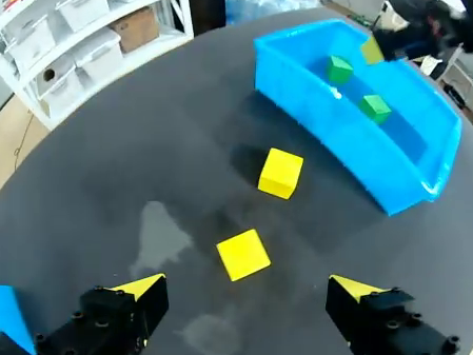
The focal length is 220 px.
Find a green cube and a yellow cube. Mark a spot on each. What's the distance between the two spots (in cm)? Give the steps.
Green cube: pixel (373, 105), depth ≈ 21.2 cm
Yellow cube: pixel (281, 171), depth ≈ 18.3 cm
Difference across the image ≈ 14.6 cm
Depth difference = 21.2 - 18.3 = 2.9 cm
Distance = √(difference across the image² + depth difference²) = √(14.6² + 2.9²) = 14.9 cm
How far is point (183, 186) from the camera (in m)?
0.21
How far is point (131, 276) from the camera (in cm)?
17.7
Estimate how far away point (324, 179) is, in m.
0.22
